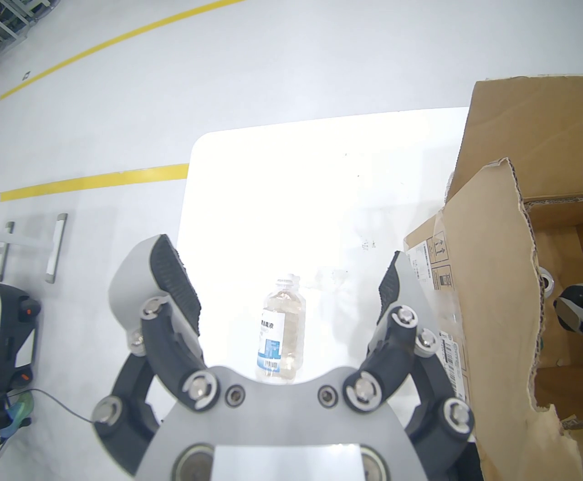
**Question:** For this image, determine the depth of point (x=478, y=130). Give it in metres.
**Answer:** ~0.184 metres

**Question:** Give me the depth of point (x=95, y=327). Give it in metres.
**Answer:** ~1.203 metres

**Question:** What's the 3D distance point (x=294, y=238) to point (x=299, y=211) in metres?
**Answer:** ~0.057 metres

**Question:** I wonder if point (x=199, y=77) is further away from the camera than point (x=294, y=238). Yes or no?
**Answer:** Yes

